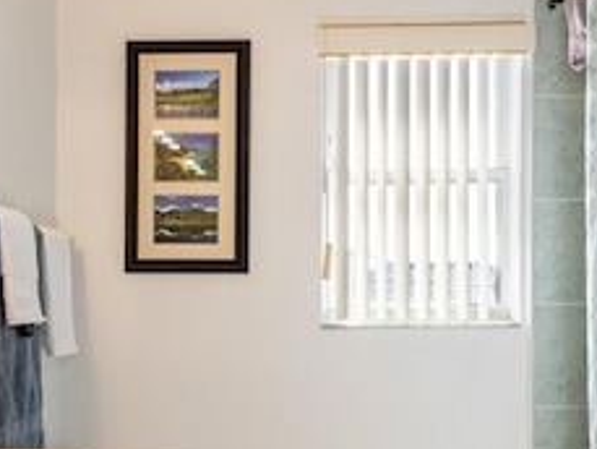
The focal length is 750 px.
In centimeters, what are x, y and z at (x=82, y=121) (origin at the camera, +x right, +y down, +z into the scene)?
(-66, -30, 235)

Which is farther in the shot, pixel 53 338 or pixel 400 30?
pixel 400 30

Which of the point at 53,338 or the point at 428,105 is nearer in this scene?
the point at 53,338

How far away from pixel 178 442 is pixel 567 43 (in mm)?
1638

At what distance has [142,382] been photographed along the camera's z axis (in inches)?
87.8

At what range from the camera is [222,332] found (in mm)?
2235

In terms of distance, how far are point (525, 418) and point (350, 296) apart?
2.05ft

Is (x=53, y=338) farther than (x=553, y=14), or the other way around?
(x=553, y=14)

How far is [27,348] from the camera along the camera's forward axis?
178 centimetres

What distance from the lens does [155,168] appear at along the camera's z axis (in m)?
2.30

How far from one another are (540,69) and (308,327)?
1.02 meters

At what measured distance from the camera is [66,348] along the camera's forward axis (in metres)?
1.95

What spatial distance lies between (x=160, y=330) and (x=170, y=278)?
16 cm

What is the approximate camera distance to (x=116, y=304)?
2267 millimetres

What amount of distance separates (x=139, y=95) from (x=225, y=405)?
969 millimetres

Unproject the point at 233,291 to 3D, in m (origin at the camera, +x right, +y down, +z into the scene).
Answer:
(-0.19, 0.21, 2.25)

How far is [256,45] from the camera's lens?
2327 millimetres

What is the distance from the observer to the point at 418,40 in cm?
229

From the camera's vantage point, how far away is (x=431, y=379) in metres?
2.18

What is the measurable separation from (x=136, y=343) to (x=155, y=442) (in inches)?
11.9

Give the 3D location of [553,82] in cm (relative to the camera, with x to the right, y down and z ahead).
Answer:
(75, -40, 226)
